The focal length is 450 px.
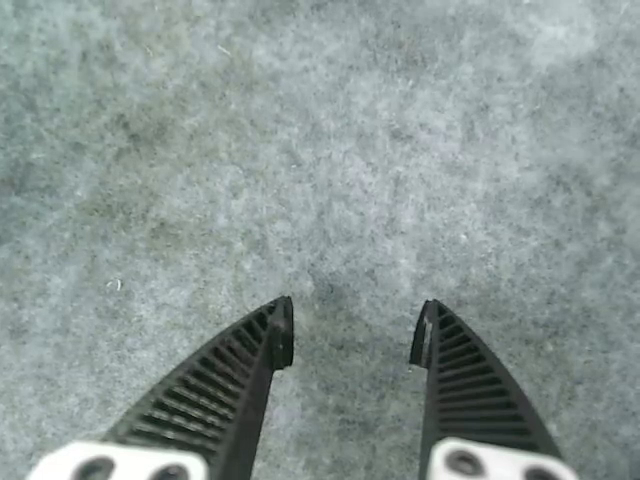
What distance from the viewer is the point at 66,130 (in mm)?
142

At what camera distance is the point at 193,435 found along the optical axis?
0.081 meters

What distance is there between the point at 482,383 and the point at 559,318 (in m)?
0.056

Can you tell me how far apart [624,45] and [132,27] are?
6.20 inches

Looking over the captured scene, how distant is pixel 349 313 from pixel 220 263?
0.138 feet

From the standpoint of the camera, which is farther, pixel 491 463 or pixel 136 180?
pixel 136 180

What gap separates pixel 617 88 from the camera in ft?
0.469

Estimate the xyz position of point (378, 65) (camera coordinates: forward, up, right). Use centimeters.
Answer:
(14.3, 5.6, 1.5)

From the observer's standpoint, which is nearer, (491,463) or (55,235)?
(491,463)

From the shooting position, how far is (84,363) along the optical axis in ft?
0.443

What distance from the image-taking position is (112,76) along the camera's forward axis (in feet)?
0.470

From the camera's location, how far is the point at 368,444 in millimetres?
132

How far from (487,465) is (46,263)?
13.3cm

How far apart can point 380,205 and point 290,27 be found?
0.064 m

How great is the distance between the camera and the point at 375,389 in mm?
134

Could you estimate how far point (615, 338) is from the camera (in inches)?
5.34

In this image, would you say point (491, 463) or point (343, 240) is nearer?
point (491, 463)

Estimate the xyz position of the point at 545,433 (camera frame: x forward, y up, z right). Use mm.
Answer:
(81, -35, 39)

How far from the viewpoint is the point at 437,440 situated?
8.1cm

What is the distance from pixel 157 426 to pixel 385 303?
0.074 m

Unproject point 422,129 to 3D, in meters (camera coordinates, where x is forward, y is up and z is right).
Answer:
(0.141, 0.035, 0.029)
